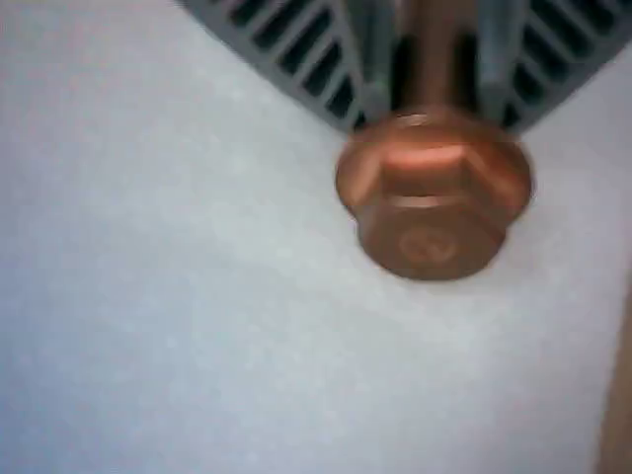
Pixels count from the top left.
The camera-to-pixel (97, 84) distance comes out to 12.5 centimeters.
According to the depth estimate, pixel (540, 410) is 13.9 centimeters from the camera.
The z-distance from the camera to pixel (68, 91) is 12.7 centimeters.
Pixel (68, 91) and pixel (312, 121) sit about 7.1 centimeters from each other.
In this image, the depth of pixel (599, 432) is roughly 13.8 centimeters.
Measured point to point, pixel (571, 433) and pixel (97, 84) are 17.6 centimeters apart.
